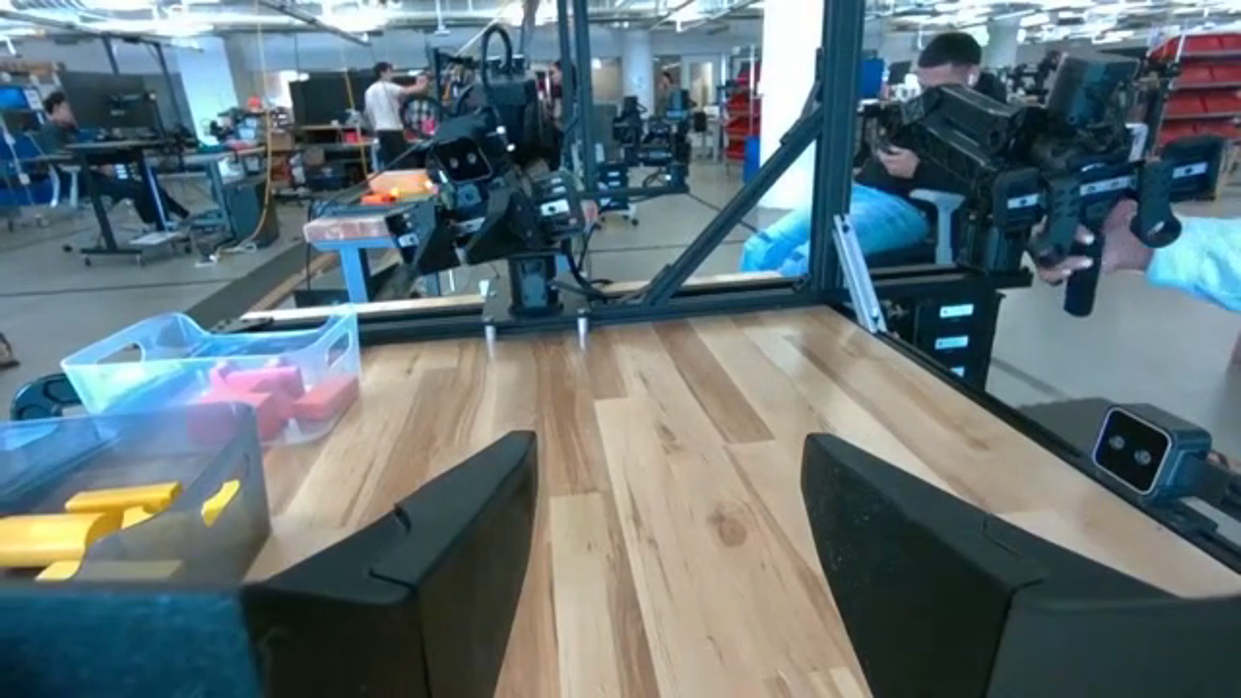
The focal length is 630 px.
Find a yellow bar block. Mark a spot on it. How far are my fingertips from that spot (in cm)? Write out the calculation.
Where the fingertips would meet: at (683, 464), depth ≈ 11.0 cm
Yellow bar block: at (45, 539), depth ≈ 36.1 cm
Ahead = object depth - fingertip depth = 36.1 - 11.0 = 25.1 cm
Right of the fingertips ≈ -34.6 cm
Down from the fingertips ≈ 8.9 cm
Total distance = √(ahead² + right² + down²) = √(25.1² + (-34.6)² + 8.9²) = 43.7 cm
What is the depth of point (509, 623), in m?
0.088
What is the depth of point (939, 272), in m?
0.838
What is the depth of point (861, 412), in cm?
52.6
